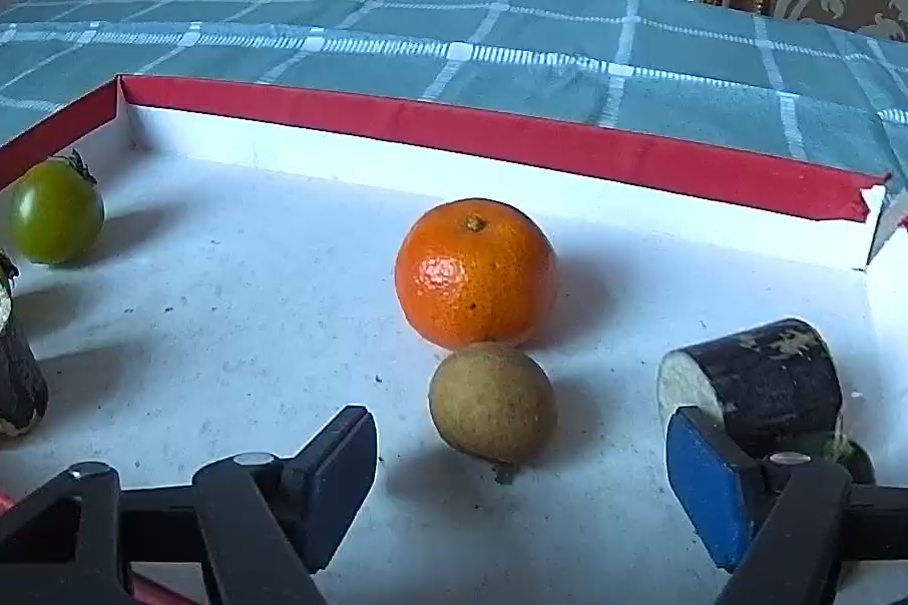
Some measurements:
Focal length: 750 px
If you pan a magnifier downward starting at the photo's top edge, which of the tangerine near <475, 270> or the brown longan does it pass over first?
The tangerine.

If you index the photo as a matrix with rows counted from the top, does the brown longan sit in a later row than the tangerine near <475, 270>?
Yes.

